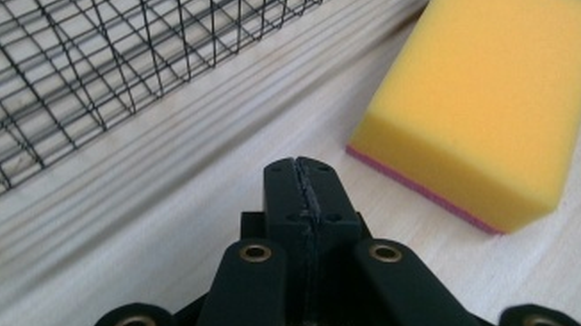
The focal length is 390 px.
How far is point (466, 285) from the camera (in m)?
0.143
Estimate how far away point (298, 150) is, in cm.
16.2
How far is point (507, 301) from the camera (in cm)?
14.2
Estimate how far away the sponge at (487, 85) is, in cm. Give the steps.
Physical size ≈ 6.9 cm
Opposite edges: (408, 40), (575, 136)
Size in the image = √((575 − 408)² + (136 − 40)²) = 193 px
Distance = focal length × physical size / size in the image = 390 × 6.9 / 193 = 13.9 cm
